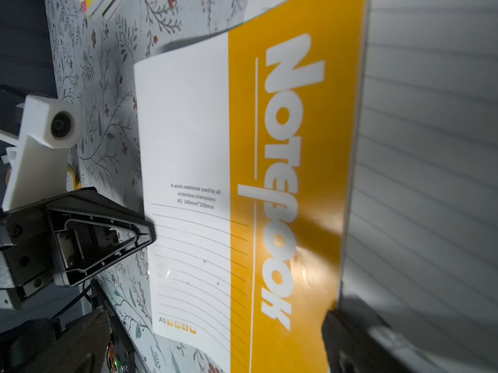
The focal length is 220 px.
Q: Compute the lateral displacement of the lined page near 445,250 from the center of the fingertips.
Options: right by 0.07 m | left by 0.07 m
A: right by 0.07 m
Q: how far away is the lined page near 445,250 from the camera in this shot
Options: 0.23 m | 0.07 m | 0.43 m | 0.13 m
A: 0.07 m
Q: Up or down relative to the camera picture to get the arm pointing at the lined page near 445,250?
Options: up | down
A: up
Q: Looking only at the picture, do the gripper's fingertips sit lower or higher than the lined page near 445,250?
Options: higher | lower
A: lower
